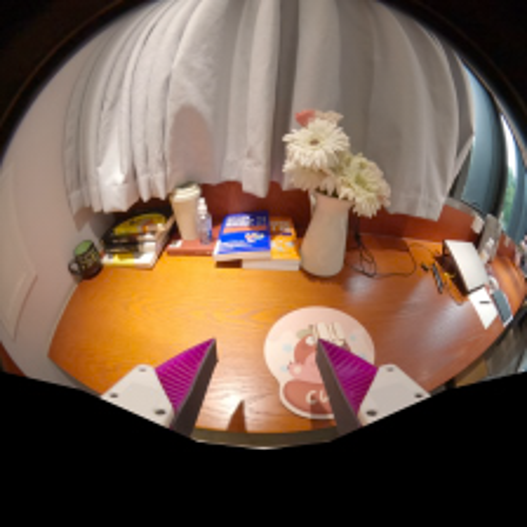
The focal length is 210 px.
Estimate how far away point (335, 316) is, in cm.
42.7
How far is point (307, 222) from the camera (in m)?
0.687
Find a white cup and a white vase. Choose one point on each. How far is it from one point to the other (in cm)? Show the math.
White cup: pixel (184, 198), depth ~ 49.1 cm
White vase: pixel (323, 250), depth ~ 48.9 cm
Gap in the image plane ~ 37.8 cm
Depth gap = 49.1 - 48.9 = 0.2 cm
Straight-line distance = sqrt(gap in the image plane**2 + depth gap**2) = sqrt(37.8**2 + 0.2**2) = 37.8 cm
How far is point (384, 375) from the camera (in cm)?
8.7
